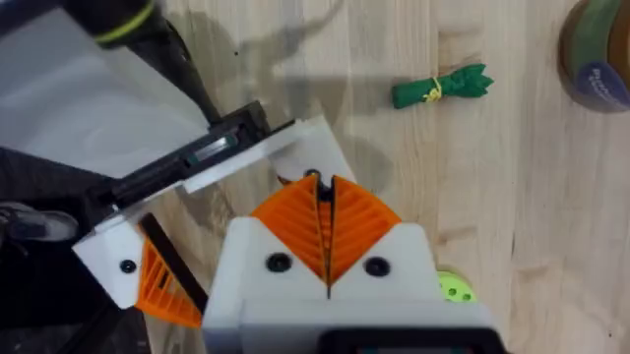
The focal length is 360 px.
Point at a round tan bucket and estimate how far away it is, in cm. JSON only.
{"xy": [598, 48], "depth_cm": 32.0}
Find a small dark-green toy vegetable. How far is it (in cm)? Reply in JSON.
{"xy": [444, 87], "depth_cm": 36.4}
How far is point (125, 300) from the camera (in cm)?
23.0
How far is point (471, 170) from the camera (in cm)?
40.6
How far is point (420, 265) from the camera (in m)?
0.135
